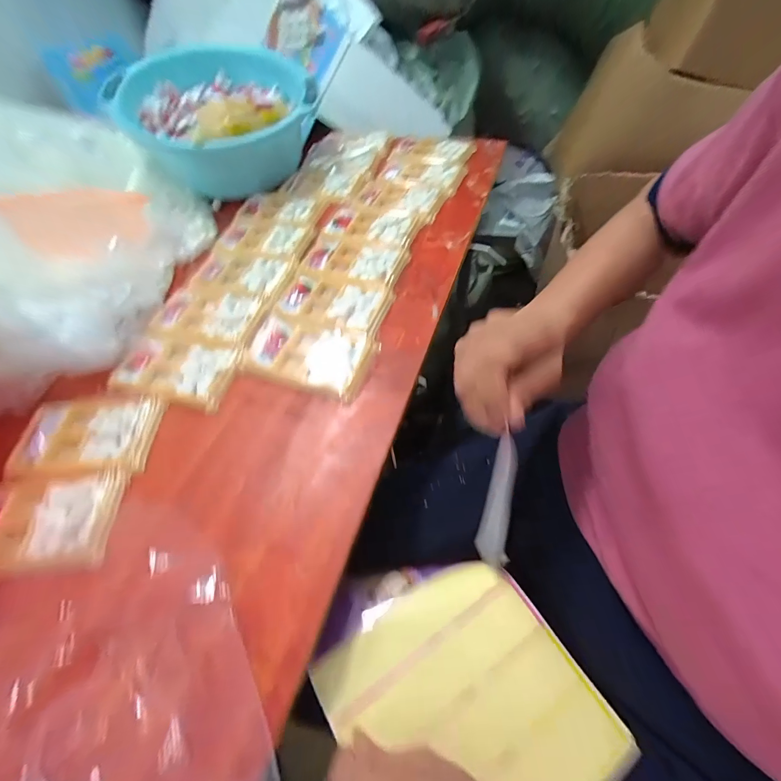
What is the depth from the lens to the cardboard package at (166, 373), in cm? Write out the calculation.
Edges: (125, 357), (231, 381)
Actual span parallel to the image plane ≈ 12.1 cm
Apparent span = sqrt((231 - 125)^2 + (381 - 357)^2) = 109 px
Focal length ≈ 350 px
Distance from the camera = focal length * actual span / apparent span = 350 * 12.1 / 109 = 38.9 cm
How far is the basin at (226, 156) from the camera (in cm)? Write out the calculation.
Edges: (101, 96), (316, 96)
Actual span parallel to the image plane ≈ 35.4 cm
Apparent span = 316 - 101 = 215 px
Distance from the camera = focal length * actual span / apparent span = 350 * 35.4 / 215 = 57.6 cm
